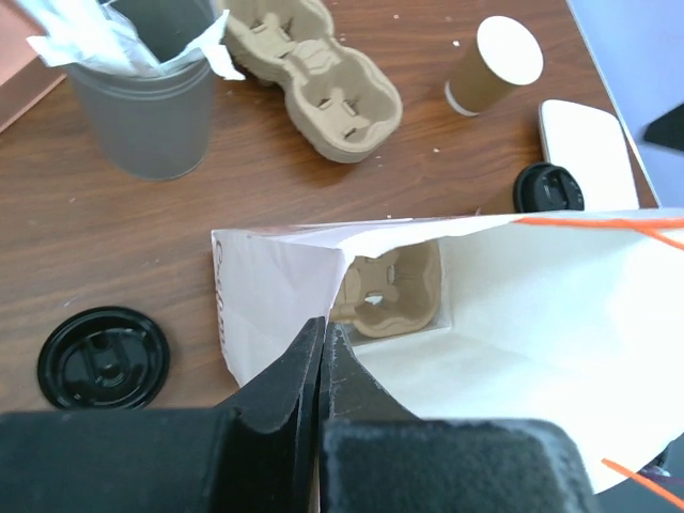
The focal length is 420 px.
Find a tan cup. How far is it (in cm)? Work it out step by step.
Pixel: (502, 61)
Edge pixels: (465, 53), (519, 86)
Size in pixels = sqrt((519 - 465)^2 + (86 - 53)^2) = 63 px
Physical size: about 7.4 cm
Distance = focal length * physical size / size in pixels = 420 * 7.4 / 63 = 49.3 cm
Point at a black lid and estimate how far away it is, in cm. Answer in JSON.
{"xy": [105, 358], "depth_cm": 33.3}
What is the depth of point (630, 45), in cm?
69.1
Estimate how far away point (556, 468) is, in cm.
3.2
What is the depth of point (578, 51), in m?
0.671
